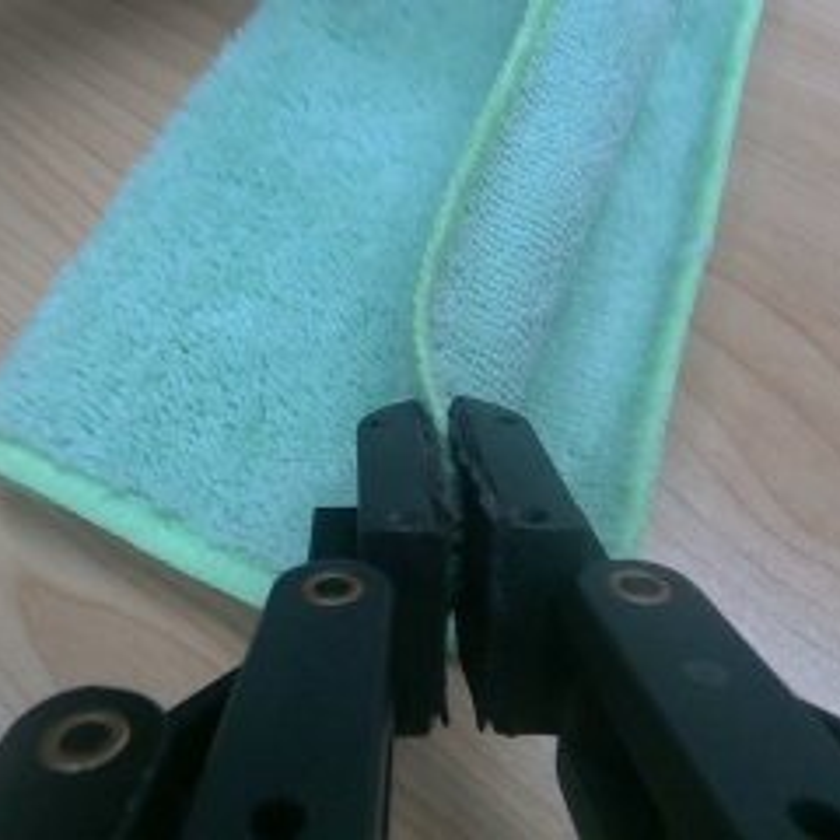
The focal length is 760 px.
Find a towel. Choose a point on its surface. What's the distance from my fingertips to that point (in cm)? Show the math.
Where the fingertips would meet: at (429, 463), depth ≈ 11.2 cm
Towel: at (411, 218), depth ≈ 16.4 cm
Forward = object depth − fingertip depth = 16.4 − 11.2 = 5.2 cm
Right of the fingertips ≈ 0.0 cm
Down from the fingertips ≈ -5.0 cm
Total distance = √(forward² + right² + down²) = √(5.2² + 0.0² + (-5.0)²) = 7.2 cm
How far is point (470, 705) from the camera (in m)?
0.114
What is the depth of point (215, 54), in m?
0.201
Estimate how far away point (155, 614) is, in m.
0.133
